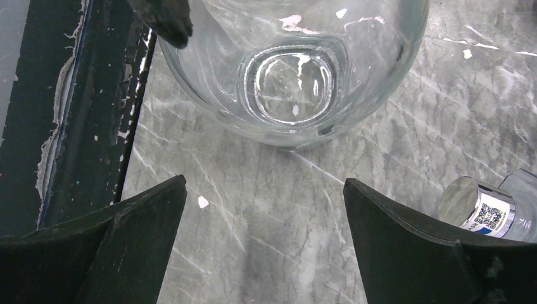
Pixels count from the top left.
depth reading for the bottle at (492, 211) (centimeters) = 14.6
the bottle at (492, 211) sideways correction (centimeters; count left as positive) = -12.4
